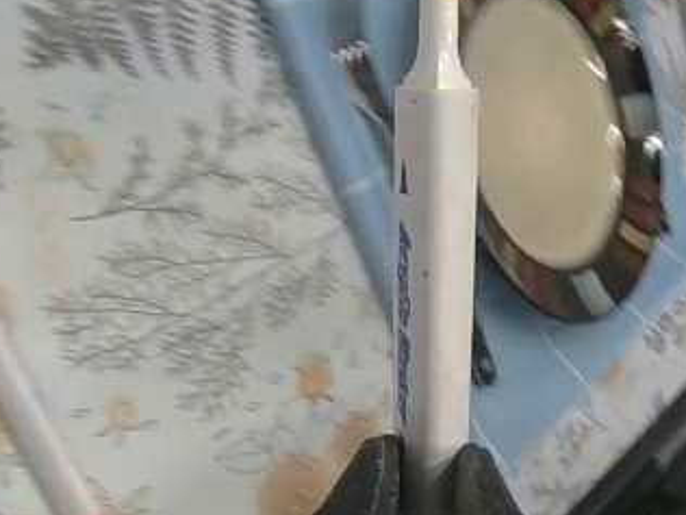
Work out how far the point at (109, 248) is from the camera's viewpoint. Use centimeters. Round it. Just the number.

31

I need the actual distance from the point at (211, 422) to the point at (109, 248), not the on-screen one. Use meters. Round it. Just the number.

0.08

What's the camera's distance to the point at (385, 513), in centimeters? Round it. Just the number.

11

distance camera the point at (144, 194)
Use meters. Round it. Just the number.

0.33

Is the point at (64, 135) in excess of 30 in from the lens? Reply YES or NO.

NO

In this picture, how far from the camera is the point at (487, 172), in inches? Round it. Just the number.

18

